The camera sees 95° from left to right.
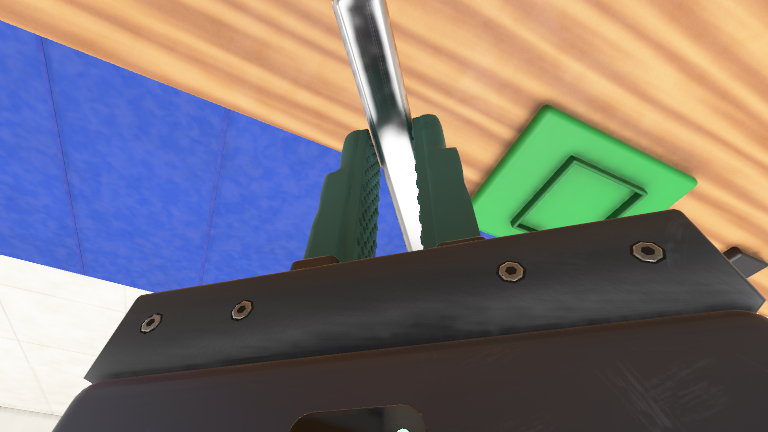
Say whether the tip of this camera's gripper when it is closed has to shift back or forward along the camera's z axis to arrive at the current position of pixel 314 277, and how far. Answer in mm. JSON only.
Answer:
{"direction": "back", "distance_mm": 80}

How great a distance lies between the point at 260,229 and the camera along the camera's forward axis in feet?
4.607

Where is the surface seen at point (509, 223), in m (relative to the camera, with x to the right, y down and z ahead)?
(0.130, 0.008, 0.363)

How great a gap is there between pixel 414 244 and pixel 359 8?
0.111 meters

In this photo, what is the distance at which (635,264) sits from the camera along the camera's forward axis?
0.177ft

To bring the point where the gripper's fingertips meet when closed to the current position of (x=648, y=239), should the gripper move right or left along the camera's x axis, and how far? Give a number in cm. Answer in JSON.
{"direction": "right", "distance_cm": 3.8}

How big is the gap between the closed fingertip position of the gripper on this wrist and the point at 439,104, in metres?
0.167

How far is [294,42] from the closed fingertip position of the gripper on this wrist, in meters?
0.173

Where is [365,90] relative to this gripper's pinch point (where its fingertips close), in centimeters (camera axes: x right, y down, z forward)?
(-1.2, -1.6, -1.7)

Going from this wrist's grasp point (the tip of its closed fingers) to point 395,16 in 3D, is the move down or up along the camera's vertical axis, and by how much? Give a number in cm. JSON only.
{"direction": "up", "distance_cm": 11.4}

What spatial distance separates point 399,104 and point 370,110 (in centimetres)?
1.2

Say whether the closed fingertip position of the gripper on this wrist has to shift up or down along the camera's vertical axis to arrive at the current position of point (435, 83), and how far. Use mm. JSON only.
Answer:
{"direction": "up", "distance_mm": 77}

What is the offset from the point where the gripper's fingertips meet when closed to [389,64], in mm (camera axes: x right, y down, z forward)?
(-3, -24, -23)

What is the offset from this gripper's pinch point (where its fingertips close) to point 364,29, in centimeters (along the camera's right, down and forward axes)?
(-1.1, -3.2, -3.1)

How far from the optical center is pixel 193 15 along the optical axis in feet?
0.846

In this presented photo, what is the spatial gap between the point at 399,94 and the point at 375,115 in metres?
0.012

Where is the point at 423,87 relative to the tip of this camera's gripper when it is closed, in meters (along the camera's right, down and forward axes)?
(0.028, -0.075, 0.139)

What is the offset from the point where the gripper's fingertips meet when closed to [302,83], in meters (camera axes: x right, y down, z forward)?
(-0.072, -0.078, 0.139)

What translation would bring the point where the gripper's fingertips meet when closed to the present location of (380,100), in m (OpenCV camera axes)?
(-0.006, -0.013, -0.015)

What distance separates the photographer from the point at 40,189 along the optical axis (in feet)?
4.254
